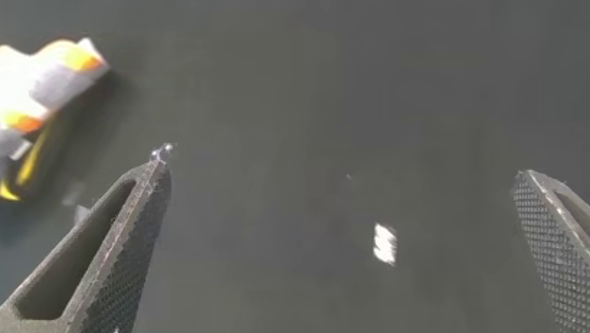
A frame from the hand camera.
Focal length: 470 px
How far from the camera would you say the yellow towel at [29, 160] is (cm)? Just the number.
51.0
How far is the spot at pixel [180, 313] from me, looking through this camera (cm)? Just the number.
43.3
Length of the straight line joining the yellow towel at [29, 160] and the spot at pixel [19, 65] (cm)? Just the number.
10.0
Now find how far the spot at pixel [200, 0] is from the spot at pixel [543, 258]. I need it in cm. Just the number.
51.0
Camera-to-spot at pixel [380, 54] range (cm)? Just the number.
45.7
